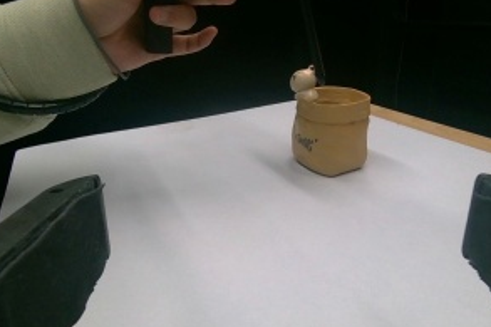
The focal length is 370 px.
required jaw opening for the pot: 7 cm
